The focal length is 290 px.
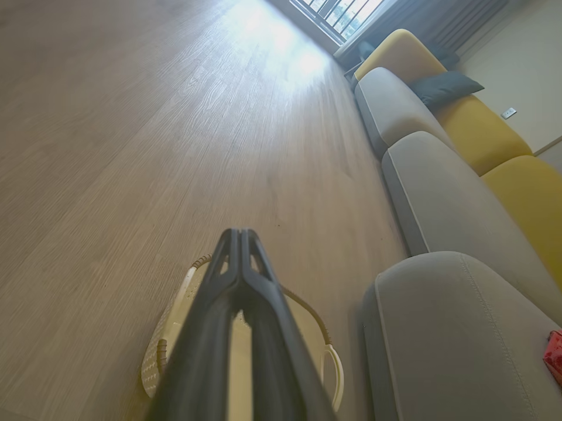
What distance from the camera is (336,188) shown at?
4.362 ft

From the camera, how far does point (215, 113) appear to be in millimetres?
1050

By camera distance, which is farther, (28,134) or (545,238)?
(545,238)

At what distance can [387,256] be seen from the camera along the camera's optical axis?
4.122 ft

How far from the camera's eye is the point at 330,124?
5.976ft

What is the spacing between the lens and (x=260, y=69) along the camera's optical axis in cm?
164.3

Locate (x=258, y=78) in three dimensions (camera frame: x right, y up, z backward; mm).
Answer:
(-125, 726, -1541)

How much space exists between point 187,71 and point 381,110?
151.4 centimetres

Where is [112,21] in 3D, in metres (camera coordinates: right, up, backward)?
(-0.621, 0.703, -0.962)

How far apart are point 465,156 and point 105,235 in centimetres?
225.6

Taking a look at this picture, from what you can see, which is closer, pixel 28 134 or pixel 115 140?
pixel 28 134

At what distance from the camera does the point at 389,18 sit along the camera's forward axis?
3195mm

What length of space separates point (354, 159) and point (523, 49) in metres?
2.268

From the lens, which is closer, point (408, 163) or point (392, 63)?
point (408, 163)

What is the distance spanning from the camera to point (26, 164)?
1.641ft

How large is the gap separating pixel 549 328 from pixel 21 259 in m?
1.069

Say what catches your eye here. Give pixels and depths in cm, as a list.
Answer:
- seat [455,344]: 59.8 cm

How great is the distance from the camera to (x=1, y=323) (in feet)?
1.169
